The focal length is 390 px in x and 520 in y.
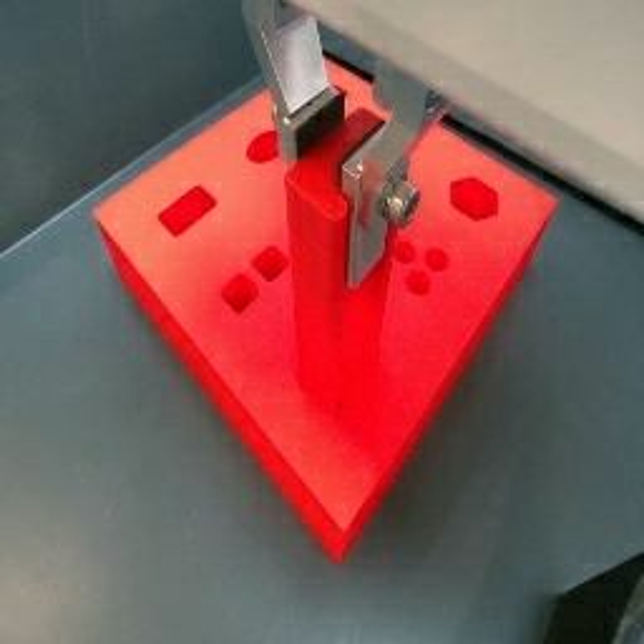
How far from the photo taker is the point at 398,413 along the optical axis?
0.194 m

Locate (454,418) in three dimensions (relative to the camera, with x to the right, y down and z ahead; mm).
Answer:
(88, 46, 247)

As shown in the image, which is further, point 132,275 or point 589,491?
point 132,275

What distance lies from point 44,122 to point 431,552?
36.3cm

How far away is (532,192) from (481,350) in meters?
0.091

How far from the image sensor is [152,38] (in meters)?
0.350

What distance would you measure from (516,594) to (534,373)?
0.361ft

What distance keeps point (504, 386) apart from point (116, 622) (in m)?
0.246

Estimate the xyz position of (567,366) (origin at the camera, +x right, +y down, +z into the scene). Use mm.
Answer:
(172, 23, 266)

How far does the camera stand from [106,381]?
258 millimetres

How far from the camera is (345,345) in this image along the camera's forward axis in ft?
0.554

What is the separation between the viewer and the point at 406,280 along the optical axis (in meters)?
0.237

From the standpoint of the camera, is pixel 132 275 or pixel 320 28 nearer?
pixel 132 275

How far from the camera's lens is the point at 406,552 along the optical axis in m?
0.210

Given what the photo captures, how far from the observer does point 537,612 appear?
197mm

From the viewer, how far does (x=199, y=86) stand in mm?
397

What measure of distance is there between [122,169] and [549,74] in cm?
38.0

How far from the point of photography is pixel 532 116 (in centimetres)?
6.5

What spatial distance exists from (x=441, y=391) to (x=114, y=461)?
193 mm

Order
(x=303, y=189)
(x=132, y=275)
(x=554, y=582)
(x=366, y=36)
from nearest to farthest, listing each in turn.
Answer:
1. (x=366, y=36)
2. (x=303, y=189)
3. (x=554, y=582)
4. (x=132, y=275)

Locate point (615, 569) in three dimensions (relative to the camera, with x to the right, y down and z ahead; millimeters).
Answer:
(128, 79, 165)

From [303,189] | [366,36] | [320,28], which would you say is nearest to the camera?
[366,36]

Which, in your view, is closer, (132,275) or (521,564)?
(521,564)
